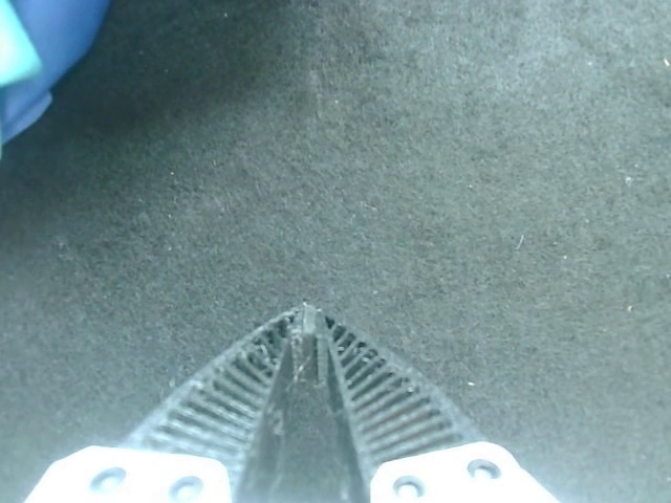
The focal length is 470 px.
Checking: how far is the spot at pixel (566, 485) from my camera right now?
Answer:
4.9 inches
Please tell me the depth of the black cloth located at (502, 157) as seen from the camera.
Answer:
5.3 inches
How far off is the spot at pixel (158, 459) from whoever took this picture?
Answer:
3.0 inches
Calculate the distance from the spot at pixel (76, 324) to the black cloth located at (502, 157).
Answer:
5.3 inches
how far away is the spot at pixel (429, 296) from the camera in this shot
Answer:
5.2 inches
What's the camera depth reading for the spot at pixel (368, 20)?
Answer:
5.7 inches
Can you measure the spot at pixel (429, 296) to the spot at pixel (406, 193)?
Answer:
1.2 inches
